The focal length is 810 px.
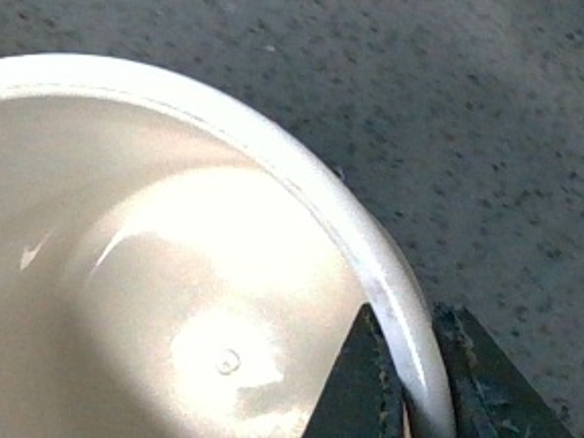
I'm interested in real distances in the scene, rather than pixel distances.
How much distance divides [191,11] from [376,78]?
0.209ft

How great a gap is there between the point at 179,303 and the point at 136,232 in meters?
0.01

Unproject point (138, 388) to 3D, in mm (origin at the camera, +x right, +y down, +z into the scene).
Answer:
(-28, 31, 155)

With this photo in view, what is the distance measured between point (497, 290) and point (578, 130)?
5.6cm

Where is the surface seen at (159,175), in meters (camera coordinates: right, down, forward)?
(-0.024, -0.008, 0.145)

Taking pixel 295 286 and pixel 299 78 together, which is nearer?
pixel 295 286

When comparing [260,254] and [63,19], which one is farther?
[63,19]

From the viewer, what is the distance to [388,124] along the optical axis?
0.24 metres

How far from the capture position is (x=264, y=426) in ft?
0.50

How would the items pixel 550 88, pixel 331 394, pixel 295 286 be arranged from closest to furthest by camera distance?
1. pixel 331 394
2. pixel 295 286
3. pixel 550 88

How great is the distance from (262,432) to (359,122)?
0.387 feet

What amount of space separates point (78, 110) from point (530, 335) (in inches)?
6.27

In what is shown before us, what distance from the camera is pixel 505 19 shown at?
0.25m

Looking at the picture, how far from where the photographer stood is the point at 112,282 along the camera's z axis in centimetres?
15.4

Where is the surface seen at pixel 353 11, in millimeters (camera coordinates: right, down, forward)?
(20, -67, 254)

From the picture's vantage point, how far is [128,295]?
0.15m

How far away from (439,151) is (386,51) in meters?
0.04

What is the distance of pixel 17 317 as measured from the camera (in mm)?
148

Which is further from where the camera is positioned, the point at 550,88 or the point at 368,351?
the point at 550,88

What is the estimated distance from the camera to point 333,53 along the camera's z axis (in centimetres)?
25.1

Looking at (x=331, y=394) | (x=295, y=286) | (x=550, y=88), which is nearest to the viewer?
(x=331, y=394)

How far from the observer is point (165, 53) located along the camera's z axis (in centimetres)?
25.4

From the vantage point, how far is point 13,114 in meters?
0.10
